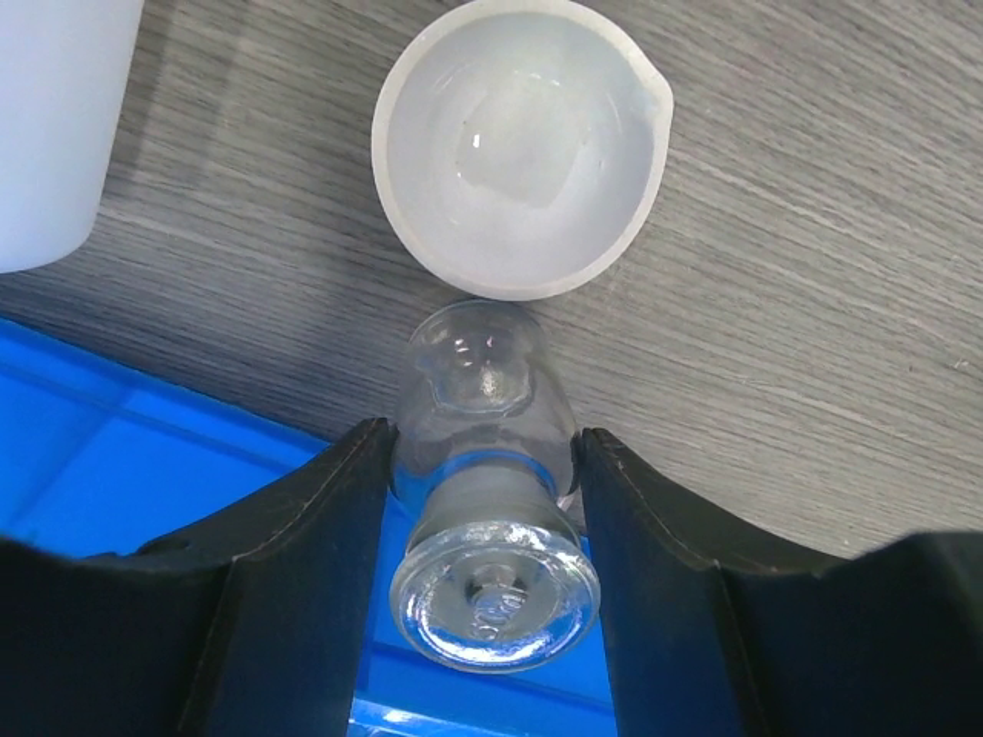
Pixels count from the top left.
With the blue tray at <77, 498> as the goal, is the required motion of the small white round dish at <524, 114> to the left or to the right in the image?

left

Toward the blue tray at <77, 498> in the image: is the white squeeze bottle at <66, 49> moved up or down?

down

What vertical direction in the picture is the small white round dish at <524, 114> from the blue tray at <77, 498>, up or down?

up

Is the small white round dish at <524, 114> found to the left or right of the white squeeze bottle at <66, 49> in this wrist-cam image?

right

